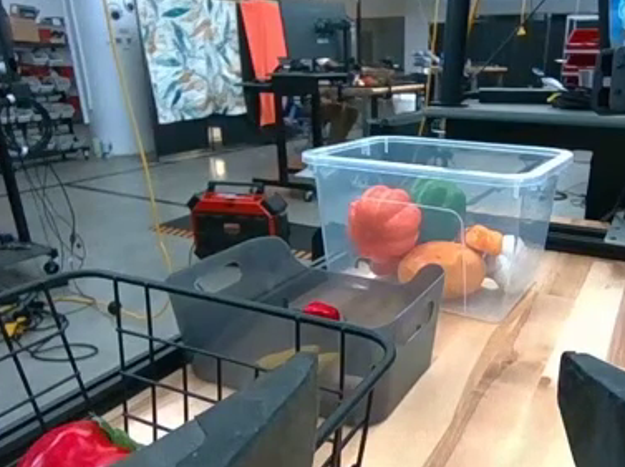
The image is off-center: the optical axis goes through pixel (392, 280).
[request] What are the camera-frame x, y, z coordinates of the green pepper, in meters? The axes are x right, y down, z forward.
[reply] [0.042, -0.079, 0.498]
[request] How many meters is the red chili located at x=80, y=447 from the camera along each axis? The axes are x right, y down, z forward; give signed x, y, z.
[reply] [-0.151, 0.081, 0.257]
